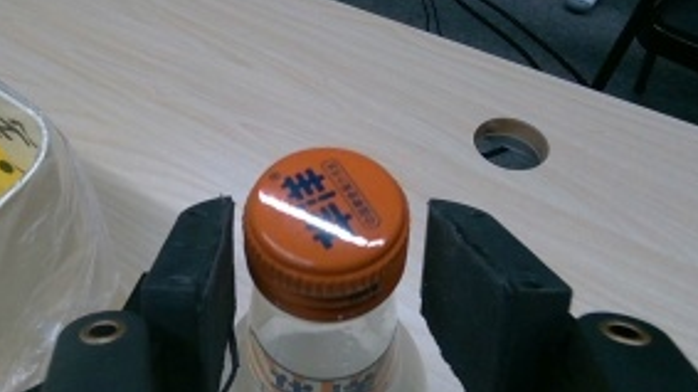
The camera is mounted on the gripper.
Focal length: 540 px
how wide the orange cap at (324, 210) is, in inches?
1.1in
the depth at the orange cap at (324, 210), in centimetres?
9.3cm
